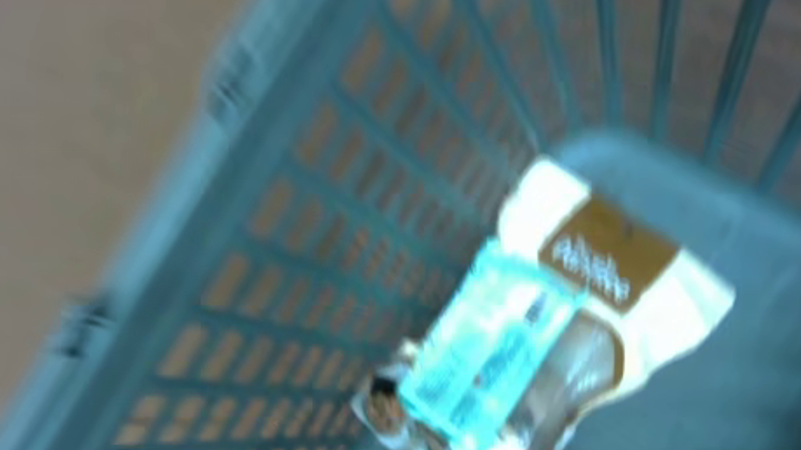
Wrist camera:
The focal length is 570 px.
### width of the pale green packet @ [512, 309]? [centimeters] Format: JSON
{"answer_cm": 7.0}

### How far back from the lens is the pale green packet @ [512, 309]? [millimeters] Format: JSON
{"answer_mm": 351}

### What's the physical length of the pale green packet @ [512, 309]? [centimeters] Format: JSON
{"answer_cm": 11.9}

